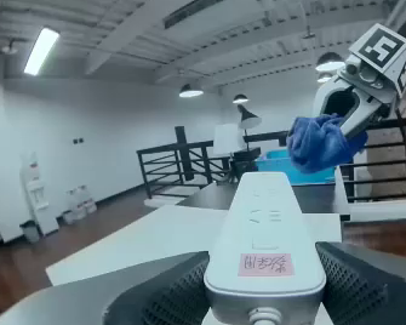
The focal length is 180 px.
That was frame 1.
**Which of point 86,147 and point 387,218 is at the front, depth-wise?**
point 387,218

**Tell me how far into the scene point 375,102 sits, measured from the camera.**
17.2 cm

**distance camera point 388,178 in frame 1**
119.3 cm

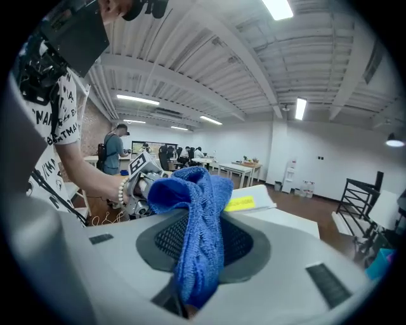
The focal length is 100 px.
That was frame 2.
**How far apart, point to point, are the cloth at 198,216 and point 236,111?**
425.3 cm

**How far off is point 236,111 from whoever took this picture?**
355.0 cm

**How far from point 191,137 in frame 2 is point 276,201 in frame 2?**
534.6 cm

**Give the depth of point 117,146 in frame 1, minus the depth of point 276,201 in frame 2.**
208.0 cm

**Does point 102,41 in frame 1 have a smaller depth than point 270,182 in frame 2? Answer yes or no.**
yes

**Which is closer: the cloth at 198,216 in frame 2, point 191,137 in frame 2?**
the cloth at 198,216 in frame 2

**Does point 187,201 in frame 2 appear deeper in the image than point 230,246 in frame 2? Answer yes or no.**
yes

